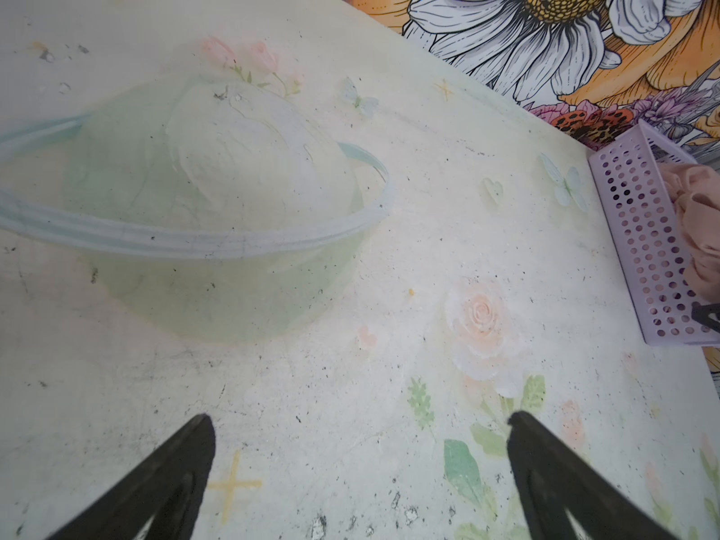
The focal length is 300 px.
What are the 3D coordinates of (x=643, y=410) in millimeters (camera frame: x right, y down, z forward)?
(370, 170, 397)

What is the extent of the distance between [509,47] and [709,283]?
389 mm

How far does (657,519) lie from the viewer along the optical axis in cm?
34.8

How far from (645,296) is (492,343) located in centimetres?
33.5

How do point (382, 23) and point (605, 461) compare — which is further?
point (382, 23)

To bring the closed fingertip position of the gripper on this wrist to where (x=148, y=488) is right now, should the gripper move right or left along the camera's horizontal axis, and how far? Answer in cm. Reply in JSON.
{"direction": "left", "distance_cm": 4.7}

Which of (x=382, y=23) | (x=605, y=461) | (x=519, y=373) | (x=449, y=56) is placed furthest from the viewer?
(x=449, y=56)

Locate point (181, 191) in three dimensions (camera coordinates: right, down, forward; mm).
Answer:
(-118, -49, 201)

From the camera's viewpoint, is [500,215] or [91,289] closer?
[91,289]

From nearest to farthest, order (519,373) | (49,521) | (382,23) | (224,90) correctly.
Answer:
(49,521), (224,90), (519,373), (382,23)

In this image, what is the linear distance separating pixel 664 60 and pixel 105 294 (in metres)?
0.69

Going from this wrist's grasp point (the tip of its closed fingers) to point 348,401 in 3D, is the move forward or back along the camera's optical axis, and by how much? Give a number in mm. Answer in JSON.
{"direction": "forward", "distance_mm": 121}

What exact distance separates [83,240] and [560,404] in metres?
0.42

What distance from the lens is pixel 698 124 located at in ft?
1.75

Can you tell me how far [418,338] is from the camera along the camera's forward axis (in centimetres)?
25.9

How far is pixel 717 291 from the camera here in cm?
38.2

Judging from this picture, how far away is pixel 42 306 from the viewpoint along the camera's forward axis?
6.15 inches

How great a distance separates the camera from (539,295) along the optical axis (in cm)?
35.7

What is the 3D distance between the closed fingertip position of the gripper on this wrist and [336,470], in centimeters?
13.0

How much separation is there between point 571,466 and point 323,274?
0.18 metres

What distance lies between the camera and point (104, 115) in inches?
7.54

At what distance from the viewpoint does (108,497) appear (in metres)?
0.07

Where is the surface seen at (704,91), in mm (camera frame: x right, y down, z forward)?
(549, -266, 468)

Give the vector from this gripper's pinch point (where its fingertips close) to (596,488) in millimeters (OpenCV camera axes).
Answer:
(50, -4, -30)

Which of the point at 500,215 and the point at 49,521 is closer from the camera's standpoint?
the point at 49,521

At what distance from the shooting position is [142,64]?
21.1 cm

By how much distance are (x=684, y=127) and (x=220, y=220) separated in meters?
0.80
